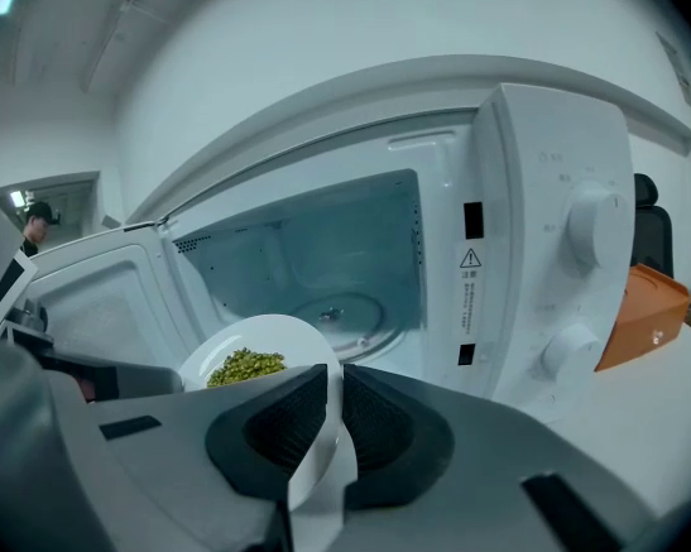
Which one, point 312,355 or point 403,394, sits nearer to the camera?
point 403,394

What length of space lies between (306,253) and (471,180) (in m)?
0.384

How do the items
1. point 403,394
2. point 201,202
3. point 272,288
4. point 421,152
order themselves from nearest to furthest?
1. point 403,394
2. point 421,152
3. point 201,202
4. point 272,288

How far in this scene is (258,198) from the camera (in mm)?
137

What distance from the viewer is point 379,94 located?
0.291 ft

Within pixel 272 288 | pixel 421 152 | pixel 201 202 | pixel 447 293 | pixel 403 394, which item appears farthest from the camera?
pixel 272 288

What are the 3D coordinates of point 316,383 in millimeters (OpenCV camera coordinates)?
(-15, 58, 95)

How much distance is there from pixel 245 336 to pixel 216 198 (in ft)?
0.418

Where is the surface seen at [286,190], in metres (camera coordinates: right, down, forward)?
(-0.043, -0.063, 0.129)

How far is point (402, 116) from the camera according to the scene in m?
0.092

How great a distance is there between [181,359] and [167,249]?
5.83 inches

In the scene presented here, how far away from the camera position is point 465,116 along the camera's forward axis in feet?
0.272

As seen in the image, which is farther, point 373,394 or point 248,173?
point 248,173

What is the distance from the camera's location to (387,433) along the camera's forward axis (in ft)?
0.219

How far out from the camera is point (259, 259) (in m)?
0.380

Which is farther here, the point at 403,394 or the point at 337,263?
the point at 337,263

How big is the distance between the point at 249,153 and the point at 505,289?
20.0 centimetres

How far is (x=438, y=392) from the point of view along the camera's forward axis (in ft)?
0.242

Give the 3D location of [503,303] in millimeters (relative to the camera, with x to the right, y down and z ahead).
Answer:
(94, 17, 96)

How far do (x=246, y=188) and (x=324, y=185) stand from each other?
0.069 metres

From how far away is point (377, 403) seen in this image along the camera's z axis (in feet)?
0.253

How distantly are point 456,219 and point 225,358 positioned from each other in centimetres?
20.0

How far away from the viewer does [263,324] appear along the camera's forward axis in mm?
148
